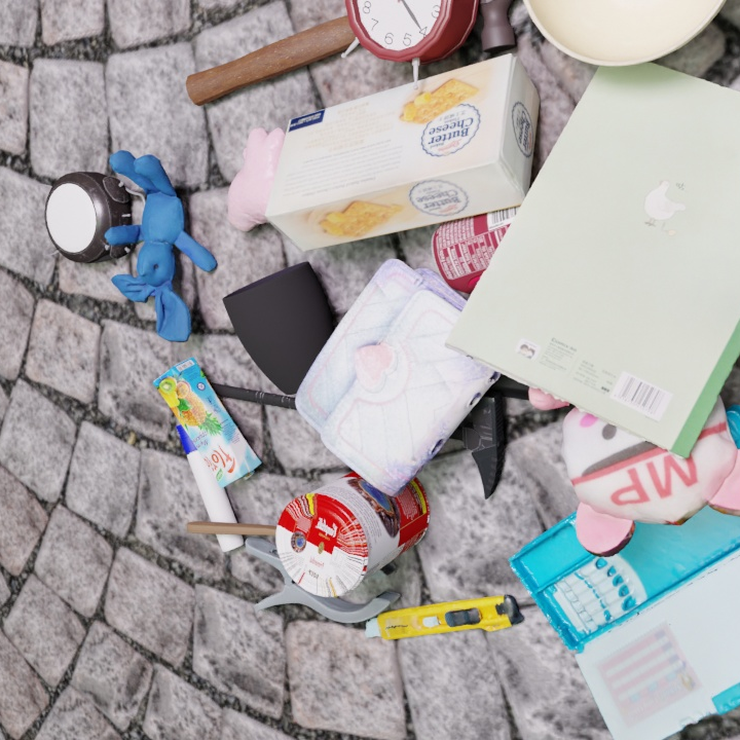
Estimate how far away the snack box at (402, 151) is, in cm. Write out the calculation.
Opposite edges: (268, 199), (537, 123)
Physical size ≈ 21.8 cm
Size in the image = √((537 − 268)² + (199 − 123)²) = 280 px
Focal length ≈ 940 px
Depth = focal length × physical size ÷ size in the image = 940 × 21.8 ÷ 280 = 73.2 cm
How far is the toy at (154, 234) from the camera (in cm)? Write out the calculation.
Opposite edges: (117, 151), (187, 340)
Physical size ≈ 19.1 cm
Size in the image = √((187 − 117)² + (340 − 151)²) = 202 px
Depth = focal length × physical size ÷ size in the image = 940 × 19.1 ÷ 202 = 88.9 cm
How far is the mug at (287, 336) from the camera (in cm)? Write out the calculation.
Opposite edges: (245, 286), (295, 393)
Physical size ≈ 10.6 cm
Size in the image = √((295 − 245)² + (393 − 286)²) = 118 px
Depth = focal length × physical size ÷ size in the image = 940 × 10.6 ÷ 118 = 84.4 cm
